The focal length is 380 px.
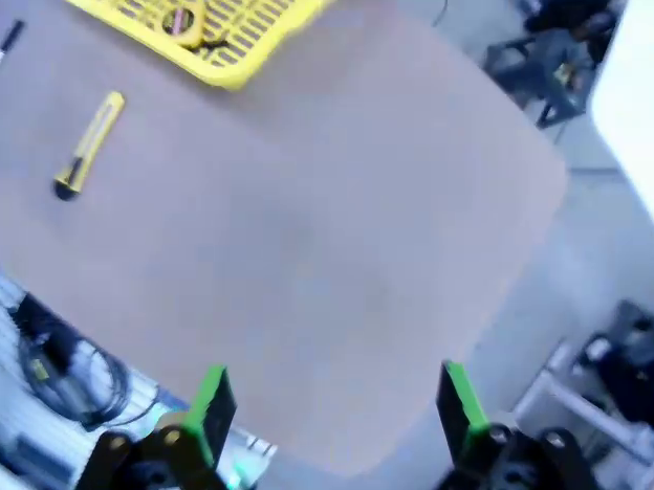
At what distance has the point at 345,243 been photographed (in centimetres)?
46.0

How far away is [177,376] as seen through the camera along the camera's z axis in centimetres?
44.6

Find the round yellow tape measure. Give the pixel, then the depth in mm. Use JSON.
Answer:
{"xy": [184, 21], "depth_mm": 366}

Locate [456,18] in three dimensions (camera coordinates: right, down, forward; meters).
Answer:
(0.549, -0.975, 1.369)

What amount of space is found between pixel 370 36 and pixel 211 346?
1.430ft

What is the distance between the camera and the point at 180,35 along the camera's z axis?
36.8 cm

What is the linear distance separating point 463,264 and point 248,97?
347 millimetres

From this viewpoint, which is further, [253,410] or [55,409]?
[55,409]

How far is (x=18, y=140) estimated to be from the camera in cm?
36.7

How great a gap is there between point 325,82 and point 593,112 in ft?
1.55

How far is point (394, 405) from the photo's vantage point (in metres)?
0.51

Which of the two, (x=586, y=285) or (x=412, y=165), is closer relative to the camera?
(x=412, y=165)

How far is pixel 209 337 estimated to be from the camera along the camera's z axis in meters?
0.45

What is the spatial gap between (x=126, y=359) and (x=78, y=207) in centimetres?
20.2

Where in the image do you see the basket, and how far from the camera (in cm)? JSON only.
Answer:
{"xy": [236, 37], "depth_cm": 39.7}

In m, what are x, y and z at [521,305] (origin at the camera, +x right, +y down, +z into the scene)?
(0.893, 0.273, 1.586)

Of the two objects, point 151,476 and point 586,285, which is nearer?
point 151,476

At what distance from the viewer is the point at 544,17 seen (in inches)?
52.57

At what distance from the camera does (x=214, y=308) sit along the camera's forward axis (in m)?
0.44
